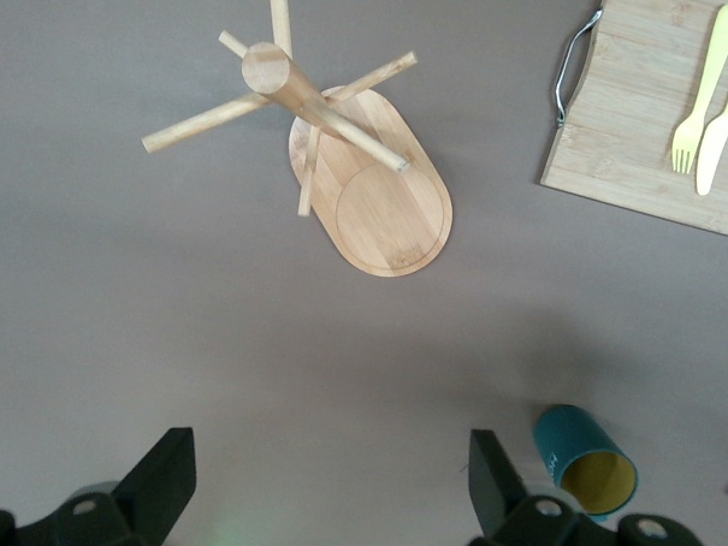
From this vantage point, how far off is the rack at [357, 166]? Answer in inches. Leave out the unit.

20.1

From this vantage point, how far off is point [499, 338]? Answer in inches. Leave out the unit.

21.8

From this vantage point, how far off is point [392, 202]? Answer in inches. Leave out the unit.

20.3

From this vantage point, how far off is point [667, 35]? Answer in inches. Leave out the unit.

18.2

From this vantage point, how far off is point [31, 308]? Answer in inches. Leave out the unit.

22.7

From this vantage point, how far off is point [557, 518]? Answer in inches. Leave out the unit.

3.9

